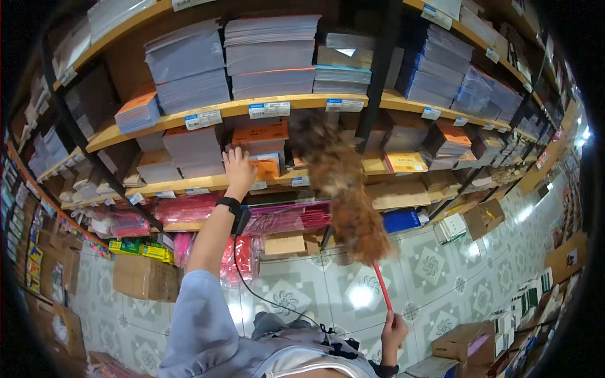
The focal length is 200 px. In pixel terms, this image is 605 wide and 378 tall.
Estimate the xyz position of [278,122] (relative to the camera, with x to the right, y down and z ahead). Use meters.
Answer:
(-0.060, -0.200, 0.572)

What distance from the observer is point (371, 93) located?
40.2cm

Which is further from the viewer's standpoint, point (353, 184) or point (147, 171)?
point (147, 171)

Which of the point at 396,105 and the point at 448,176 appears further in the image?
the point at 448,176

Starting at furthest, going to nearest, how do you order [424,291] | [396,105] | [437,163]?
1. [424,291]
2. [437,163]
3. [396,105]

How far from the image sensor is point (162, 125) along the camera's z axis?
368mm

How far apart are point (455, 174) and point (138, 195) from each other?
1.620m

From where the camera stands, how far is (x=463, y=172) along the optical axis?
2.974 ft

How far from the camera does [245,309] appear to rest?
111.7 cm

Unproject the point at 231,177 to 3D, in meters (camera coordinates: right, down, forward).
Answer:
(-0.163, -0.025, 0.460)

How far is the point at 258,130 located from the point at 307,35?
0.321 m

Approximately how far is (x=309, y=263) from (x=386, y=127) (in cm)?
108.6

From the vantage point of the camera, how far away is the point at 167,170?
0.565 m

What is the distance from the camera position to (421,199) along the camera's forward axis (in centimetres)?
91.8

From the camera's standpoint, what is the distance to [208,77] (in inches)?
13.05

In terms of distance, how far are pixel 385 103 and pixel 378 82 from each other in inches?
2.25

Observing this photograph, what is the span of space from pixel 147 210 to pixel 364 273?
1.467m

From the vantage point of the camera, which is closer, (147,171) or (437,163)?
(147,171)

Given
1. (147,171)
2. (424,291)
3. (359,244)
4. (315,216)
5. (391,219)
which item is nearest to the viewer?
(359,244)

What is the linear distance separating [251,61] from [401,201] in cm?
91.9

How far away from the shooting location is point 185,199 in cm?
77.8

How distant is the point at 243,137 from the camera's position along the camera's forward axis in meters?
0.536

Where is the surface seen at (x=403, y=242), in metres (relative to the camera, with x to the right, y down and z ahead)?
(0.850, 0.442, 1.360)
